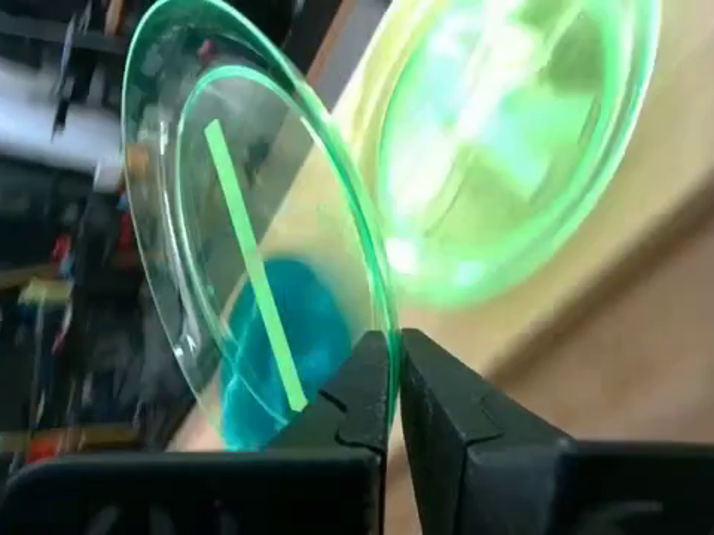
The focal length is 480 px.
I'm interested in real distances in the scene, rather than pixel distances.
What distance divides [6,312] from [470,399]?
10.836ft

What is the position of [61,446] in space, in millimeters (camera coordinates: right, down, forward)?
(-1429, 867, 2285)

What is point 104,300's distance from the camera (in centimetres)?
353.3

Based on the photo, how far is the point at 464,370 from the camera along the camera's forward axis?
83mm

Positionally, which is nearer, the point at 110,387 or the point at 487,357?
the point at 487,357

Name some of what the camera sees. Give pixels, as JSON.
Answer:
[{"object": "lime-green plate", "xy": [252, 223]}]

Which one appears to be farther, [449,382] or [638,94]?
[638,94]

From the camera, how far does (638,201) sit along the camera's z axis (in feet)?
0.475

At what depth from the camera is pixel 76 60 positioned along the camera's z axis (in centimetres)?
317.9

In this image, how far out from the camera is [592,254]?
0.156 m

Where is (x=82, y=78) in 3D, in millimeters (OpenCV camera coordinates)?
(-1916, -1322, 3306)

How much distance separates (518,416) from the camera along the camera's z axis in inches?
2.64

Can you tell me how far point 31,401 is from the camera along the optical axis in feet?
8.017

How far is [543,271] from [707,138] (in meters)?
0.060

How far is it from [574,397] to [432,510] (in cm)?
15.2

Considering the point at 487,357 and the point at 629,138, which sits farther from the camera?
the point at 487,357

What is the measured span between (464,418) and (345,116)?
24.9 centimetres

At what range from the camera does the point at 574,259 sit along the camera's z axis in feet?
0.525
